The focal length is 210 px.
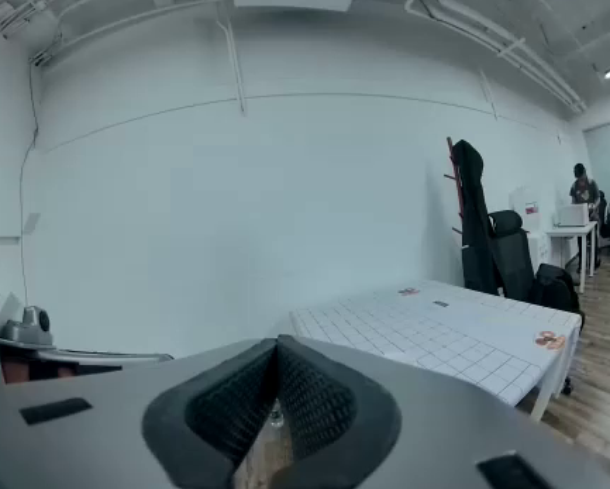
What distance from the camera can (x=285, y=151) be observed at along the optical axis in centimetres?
123.8

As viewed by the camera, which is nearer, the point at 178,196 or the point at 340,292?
the point at 178,196

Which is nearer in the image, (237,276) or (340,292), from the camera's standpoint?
(237,276)

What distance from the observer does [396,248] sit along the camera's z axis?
142.0 cm

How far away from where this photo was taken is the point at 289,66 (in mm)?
1224

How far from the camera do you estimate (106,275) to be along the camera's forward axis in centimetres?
101.4

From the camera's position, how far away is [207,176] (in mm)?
1144

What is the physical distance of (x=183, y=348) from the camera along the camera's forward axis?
1.139 m

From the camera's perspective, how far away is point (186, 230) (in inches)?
44.36

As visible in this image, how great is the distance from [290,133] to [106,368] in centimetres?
139.3

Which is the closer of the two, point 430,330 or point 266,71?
point 430,330

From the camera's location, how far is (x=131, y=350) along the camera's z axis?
105.7 centimetres

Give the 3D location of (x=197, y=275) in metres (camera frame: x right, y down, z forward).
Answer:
(-0.622, 0.189, 1.149)

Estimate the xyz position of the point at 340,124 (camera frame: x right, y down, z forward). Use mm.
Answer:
(251, -803, 1312)

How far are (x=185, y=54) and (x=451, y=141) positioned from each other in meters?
2.039

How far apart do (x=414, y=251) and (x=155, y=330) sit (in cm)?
180.3

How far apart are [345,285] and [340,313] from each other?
26.0 centimetres

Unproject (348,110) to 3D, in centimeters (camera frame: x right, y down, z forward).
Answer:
(32.2, -92.7, 132.4)

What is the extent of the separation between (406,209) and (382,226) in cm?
23.6

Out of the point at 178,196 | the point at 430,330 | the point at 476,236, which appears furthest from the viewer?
the point at 476,236

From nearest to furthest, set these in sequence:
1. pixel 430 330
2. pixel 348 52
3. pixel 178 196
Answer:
pixel 430 330 < pixel 178 196 < pixel 348 52

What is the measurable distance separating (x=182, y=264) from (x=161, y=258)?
0.138 m

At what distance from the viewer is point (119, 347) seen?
1.036 meters
